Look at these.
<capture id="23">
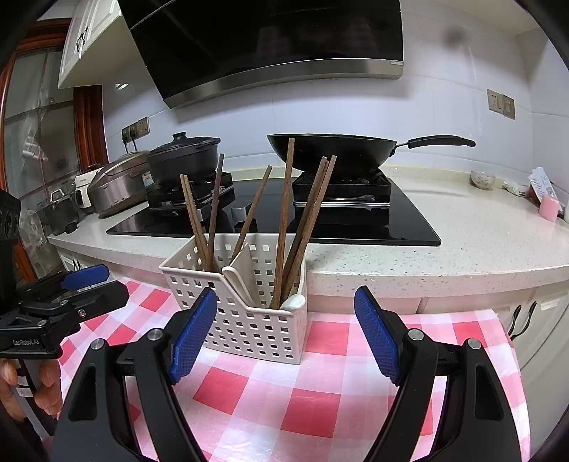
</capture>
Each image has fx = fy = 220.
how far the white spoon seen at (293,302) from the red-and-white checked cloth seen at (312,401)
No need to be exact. Around 13 cm
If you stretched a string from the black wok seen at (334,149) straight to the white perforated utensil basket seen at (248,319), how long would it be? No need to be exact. Around 31 cm
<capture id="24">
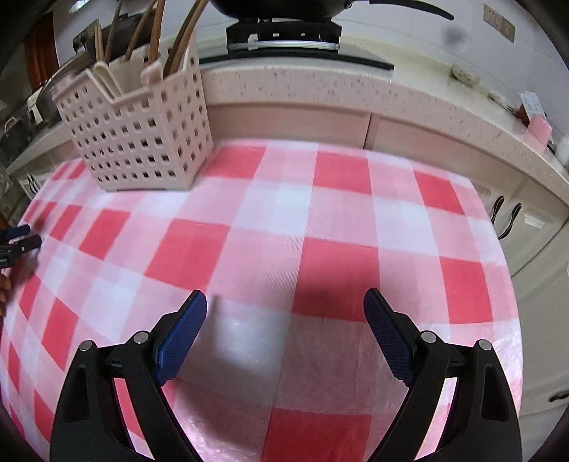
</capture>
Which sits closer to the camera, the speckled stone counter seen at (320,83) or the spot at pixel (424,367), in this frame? The spot at pixel (424,367)
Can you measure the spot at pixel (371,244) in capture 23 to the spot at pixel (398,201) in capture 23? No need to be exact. Around 20 cm
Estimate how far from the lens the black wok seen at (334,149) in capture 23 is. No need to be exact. Around 36 cm
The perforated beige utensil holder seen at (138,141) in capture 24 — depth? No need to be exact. Around 14 cm
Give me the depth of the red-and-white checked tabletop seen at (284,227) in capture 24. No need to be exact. Around 16 cm
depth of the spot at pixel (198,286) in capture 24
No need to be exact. Around 14 cm
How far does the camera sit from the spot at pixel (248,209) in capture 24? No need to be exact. Around 18 cm
